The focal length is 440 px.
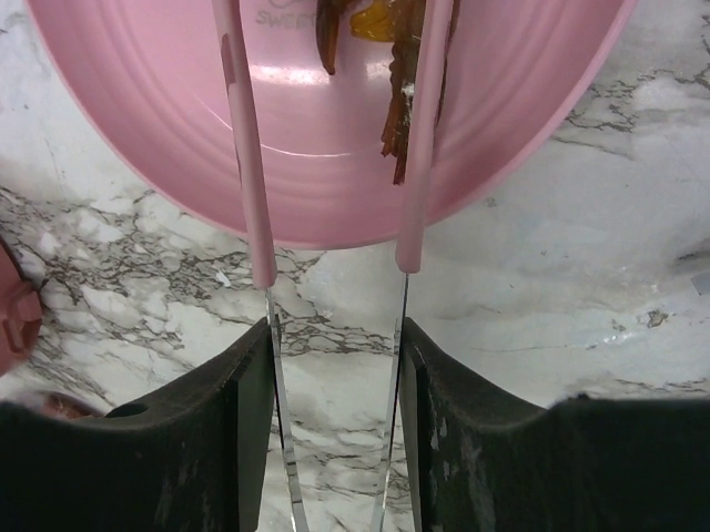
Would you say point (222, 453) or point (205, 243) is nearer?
point (222, 453)

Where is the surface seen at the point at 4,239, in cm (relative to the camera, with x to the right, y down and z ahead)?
(-20.8, -1.7, 25.2)

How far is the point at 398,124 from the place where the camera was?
0.15 meters

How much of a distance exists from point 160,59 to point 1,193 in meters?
0.14

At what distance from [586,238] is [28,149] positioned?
26.3cm

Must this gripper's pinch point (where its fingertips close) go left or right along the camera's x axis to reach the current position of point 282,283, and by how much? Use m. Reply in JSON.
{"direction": "left", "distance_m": 0.030}

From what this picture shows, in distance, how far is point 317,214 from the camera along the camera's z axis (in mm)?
171

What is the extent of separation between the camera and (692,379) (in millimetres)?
165

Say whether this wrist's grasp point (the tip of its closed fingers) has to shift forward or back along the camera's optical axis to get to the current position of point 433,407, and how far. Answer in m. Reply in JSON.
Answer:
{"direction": "back", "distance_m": 0.074}

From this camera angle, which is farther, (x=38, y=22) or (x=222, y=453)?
(x=38, y=22)

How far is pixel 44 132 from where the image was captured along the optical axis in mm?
211

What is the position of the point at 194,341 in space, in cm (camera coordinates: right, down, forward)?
(-9.0, 4.0, 23.8)

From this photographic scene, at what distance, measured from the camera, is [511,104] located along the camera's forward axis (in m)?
0.14

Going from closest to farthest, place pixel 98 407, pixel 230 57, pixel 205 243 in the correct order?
pixel 230 57 → pixel 205 243 → pixel 98 407

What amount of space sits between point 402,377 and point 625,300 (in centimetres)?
9.6

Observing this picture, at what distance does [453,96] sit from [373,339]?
0.360 ft

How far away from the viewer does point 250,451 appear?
96 mm

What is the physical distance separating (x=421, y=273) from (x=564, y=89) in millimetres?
86

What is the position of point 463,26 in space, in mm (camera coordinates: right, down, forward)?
(33, -77, 137)

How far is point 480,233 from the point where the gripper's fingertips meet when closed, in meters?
0.07

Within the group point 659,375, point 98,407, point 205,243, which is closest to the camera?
point 659,375

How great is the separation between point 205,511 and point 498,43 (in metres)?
0.14

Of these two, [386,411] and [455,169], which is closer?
[455,169]

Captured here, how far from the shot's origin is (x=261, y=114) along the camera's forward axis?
16.9cm

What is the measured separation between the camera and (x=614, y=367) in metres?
0.17

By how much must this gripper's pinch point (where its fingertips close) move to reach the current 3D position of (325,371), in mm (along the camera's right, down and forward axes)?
(-11, 32, 70)

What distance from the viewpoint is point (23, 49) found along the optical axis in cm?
19.5
